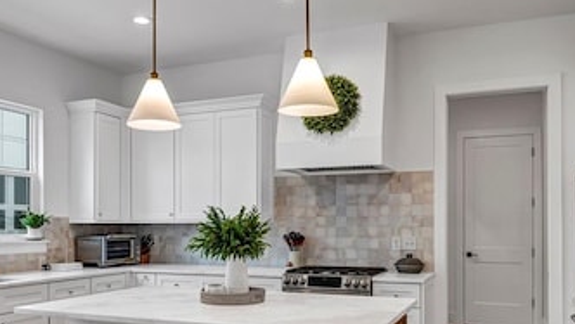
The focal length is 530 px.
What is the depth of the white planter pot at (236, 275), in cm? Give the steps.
Edges: (236, 258), (236, 293)
Real size ≈ 17.9 cm
Apparent size = 293 - 258 = 35 px
Distance from the camera = focal length · real size / apparent size = 530 · 17.9 / 35 = 271.1 cm
